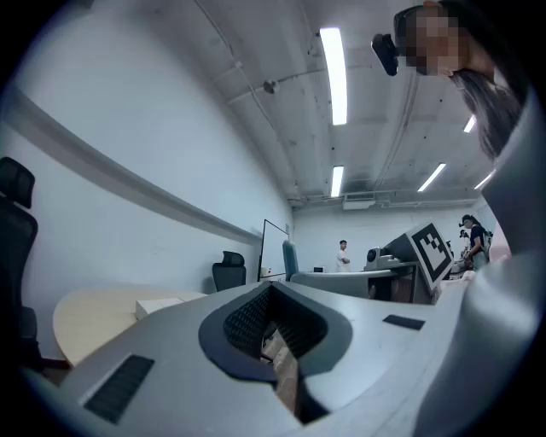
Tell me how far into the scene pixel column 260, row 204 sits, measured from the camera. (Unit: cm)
Its depth is about 229.2 cm.

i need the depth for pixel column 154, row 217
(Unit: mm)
It's 824 mm away.

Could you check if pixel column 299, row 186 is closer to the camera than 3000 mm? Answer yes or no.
no

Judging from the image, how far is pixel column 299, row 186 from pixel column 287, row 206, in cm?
Roughly 71.9 cm in a straight line.

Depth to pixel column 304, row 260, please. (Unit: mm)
Roughly 3997 mm from the viewpoint.

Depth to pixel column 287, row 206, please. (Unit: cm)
I'd estimate 396.1 cm.

